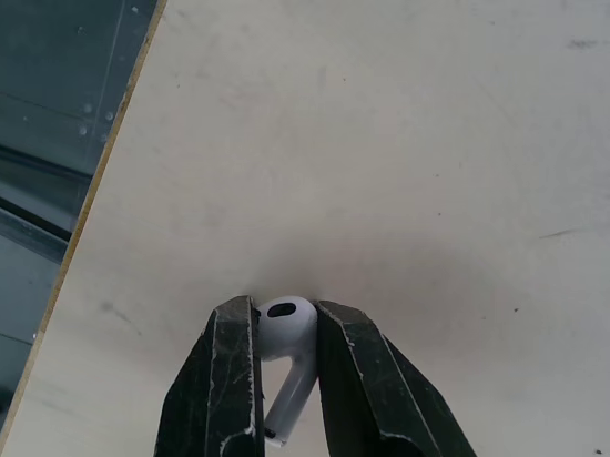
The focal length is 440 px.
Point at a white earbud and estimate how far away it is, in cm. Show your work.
Position in the image: (288, 318)
Opposite edges: (287, 296), (287, 440)
Size in the image = 440 - 296 = 144 px
Actual size ≈ 3.2 cm
Depth = focal length · actual size / size in the image = 440 · 3.2 / 144 = 9.8 cm
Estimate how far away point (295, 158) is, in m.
0.09
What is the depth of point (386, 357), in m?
0.07
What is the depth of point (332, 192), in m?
0.10
